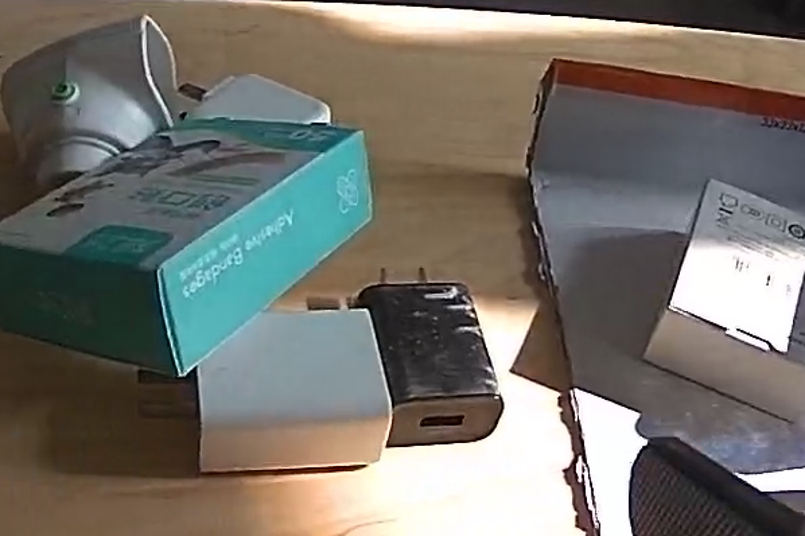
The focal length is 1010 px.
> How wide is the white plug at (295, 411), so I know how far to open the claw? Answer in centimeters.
3.8 centimeters
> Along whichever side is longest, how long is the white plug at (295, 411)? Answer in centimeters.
5.8 centimeters
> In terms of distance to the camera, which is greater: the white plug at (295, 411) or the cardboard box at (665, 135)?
the cardboard box
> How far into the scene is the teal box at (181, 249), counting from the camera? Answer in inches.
8.3 inches
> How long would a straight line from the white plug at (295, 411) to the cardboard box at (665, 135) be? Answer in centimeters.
16.4 centimeters
